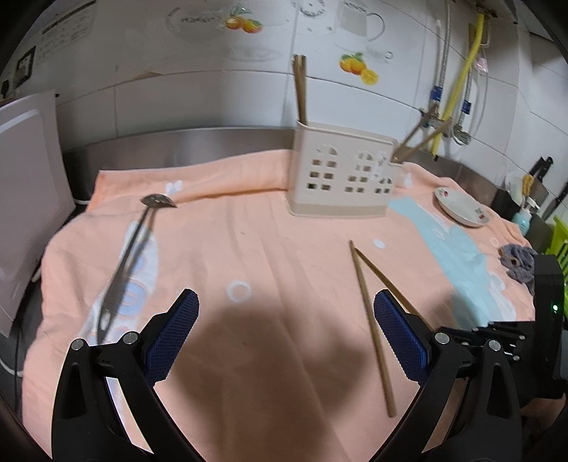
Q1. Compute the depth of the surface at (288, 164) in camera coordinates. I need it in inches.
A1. 15.4 in

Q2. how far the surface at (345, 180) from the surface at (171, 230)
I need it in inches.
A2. 10.5 in

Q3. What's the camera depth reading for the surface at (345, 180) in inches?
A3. 12.7 in

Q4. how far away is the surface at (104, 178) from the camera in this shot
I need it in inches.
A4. 11.6 in

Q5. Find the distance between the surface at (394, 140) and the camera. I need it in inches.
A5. 13.6 in

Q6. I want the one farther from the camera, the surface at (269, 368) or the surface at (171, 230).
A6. the surface at (171, 230)

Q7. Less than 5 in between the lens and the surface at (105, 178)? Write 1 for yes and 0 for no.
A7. 0

